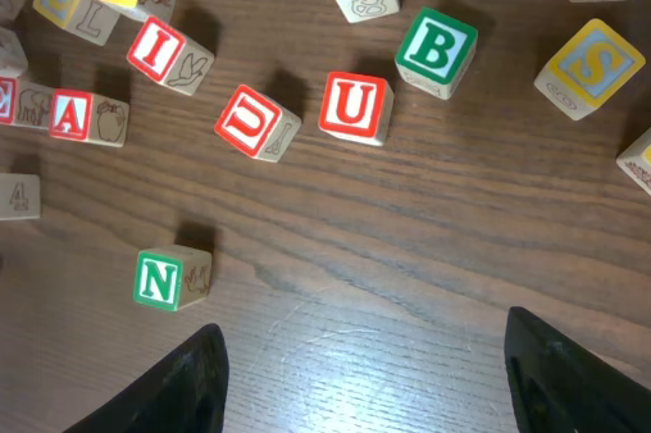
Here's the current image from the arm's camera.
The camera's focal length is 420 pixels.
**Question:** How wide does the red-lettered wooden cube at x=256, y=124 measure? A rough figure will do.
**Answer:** 4 cm

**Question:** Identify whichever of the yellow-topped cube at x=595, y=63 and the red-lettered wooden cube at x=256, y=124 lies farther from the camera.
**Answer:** the red-lettered wooden cube

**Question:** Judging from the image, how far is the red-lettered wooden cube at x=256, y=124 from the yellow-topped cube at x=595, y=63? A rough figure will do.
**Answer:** 16 cm

